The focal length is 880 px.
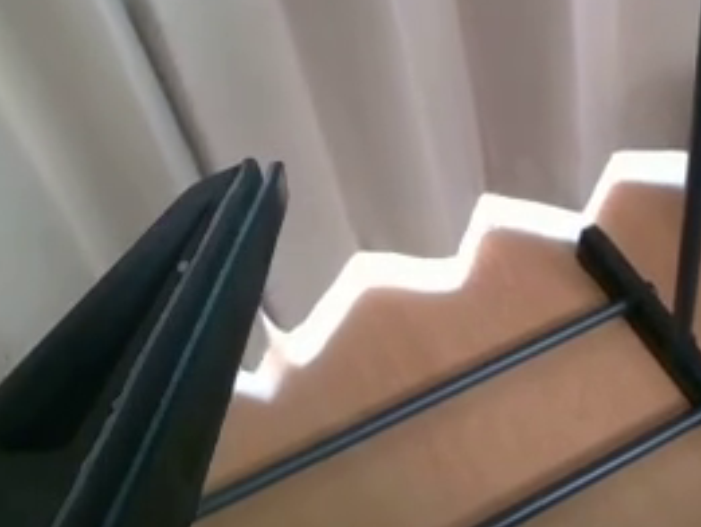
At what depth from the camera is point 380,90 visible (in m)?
0.893

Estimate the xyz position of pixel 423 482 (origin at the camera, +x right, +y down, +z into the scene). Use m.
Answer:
(0.079, 0.230, 0.941)

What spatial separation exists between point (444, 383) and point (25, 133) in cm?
48.8

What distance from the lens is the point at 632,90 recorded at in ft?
3.534

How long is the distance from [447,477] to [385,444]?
8.1 cm

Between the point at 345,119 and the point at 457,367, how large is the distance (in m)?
0.315

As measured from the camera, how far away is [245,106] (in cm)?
84.8

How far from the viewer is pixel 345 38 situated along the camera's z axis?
0.852 metres

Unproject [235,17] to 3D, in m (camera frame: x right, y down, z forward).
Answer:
(-0.098, -0.217, 0.796)

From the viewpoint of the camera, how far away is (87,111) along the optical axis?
797mm

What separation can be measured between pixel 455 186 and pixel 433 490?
344 mm

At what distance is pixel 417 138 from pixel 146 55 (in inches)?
11.74

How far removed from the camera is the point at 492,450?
0.944 meters

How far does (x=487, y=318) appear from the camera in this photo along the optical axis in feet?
3.482

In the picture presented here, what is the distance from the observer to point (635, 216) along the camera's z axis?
1.116 m

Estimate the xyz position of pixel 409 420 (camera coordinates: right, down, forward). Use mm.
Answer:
(69, 173, 994)

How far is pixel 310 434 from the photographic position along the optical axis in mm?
1014
